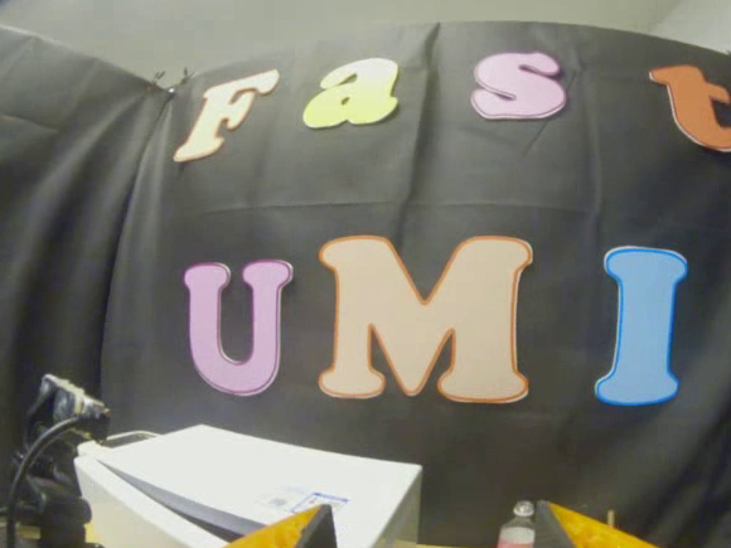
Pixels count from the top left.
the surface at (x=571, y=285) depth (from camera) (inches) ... 23.6
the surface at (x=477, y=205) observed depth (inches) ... 26.9
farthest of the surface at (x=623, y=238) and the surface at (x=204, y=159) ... surface at (x=204, y=159)
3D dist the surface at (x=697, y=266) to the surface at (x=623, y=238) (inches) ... 6.0
